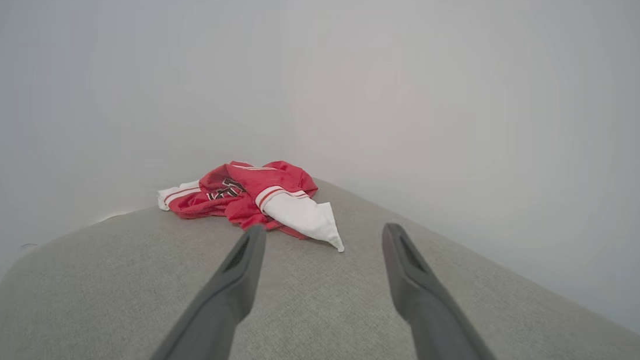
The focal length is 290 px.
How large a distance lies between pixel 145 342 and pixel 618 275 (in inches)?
23.27

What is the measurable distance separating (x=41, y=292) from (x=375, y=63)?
0.615m

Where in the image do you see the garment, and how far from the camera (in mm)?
(241, 197), 412 mm

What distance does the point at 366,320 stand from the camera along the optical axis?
26.2cm

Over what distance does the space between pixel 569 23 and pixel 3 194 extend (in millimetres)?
1136

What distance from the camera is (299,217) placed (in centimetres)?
36.1

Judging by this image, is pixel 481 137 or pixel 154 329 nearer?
pixel 154 329

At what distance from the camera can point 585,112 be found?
37.6cm

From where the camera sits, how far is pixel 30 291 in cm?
29.9

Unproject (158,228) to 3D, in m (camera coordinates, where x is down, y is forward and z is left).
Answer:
(0.067, 0.395, 0.224)

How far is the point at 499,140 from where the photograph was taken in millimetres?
461

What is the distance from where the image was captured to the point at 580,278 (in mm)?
425

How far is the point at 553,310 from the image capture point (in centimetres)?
29.8

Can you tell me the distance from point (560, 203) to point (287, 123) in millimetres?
639

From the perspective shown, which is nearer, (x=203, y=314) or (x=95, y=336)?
(x=203, y=314)

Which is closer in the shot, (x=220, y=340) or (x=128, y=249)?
(x=220, y=340)

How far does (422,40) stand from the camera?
1.648 feet

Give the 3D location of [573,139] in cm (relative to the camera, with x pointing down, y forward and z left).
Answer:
(-5.7, 39.4, -35.0)
